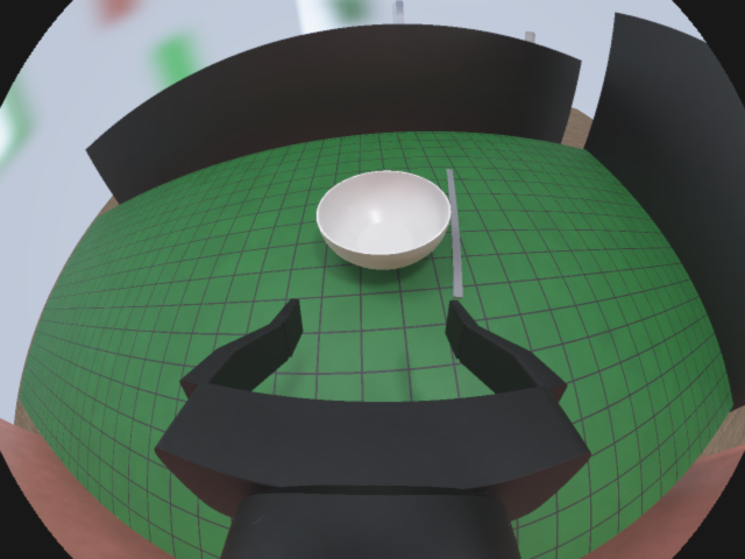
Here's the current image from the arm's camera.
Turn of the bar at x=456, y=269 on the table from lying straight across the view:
80°
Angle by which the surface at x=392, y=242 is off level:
0°
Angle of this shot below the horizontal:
54°
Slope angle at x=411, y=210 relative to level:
42°
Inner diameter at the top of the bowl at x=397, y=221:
0.144 meters
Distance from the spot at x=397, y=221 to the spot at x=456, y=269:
0.104 meters
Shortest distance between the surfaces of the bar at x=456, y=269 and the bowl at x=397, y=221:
0.031 meters
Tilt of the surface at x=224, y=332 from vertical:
90°
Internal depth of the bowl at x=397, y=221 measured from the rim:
0.056 meters
